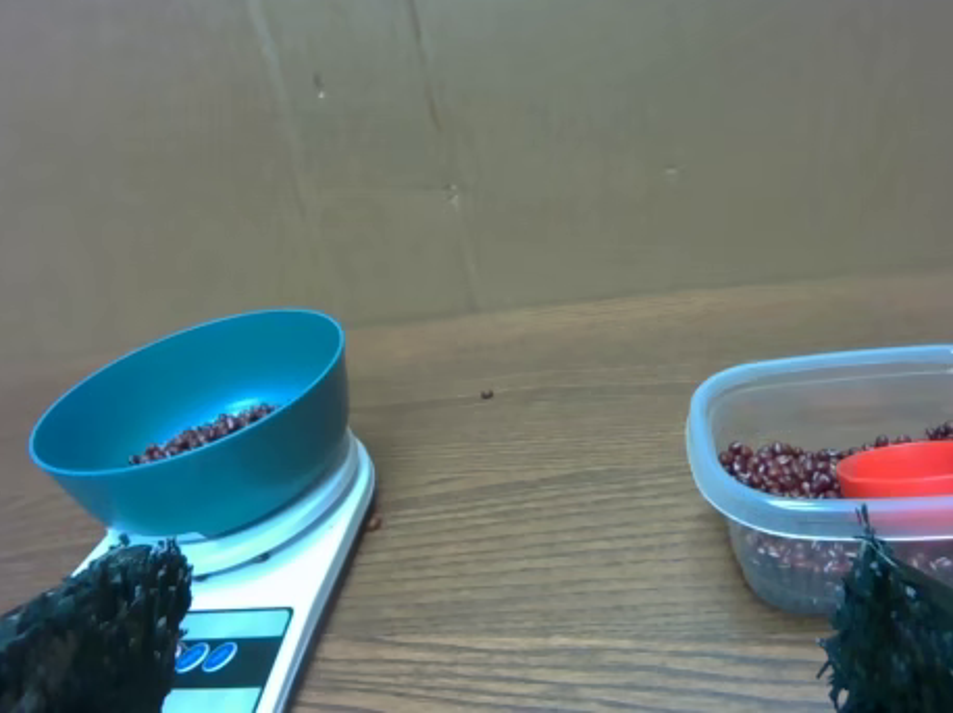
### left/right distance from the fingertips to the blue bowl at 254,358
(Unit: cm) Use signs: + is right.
-17.8

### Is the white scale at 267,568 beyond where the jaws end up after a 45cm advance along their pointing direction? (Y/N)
N

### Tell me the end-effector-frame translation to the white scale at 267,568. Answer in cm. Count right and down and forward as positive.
[-13.0, 17.9, 19.0]

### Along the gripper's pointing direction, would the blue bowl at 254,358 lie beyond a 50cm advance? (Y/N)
N

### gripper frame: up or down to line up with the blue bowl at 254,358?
down

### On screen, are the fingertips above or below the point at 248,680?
above

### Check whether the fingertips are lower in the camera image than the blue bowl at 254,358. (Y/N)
Y

